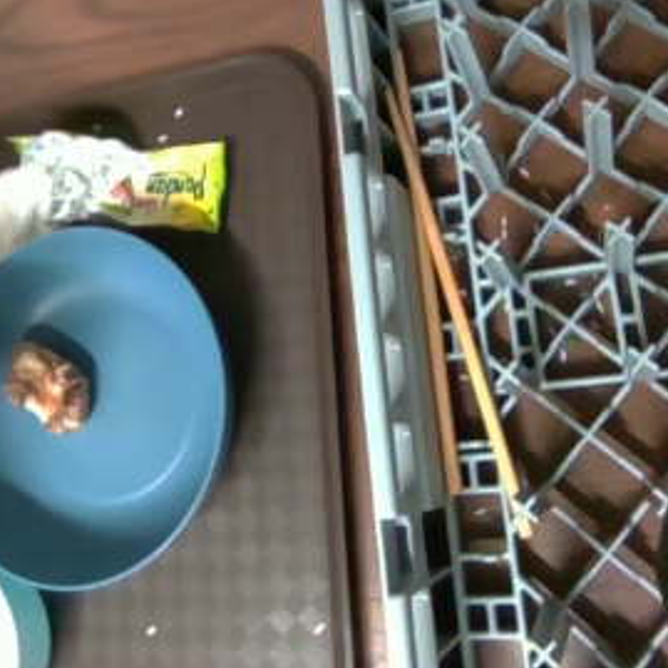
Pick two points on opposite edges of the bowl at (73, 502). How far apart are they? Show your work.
Actual span ≈ 20.2 cm
Edge pixels: (78, 229), (78, 589)
Span in pixels = 589 - 229 = 360 px
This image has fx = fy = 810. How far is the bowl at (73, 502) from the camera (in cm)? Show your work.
Depth = focal length · actual span / span in pixels = 810 · 20.2 / 360 = 45.5 cm
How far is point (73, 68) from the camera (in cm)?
57.0
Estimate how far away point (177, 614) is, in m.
0.454
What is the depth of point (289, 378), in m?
0.458
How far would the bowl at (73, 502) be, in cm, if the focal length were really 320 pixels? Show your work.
Depth = focal length · actual span / span in pixels = 320 · 20.2 / 360 = 18.0 cm
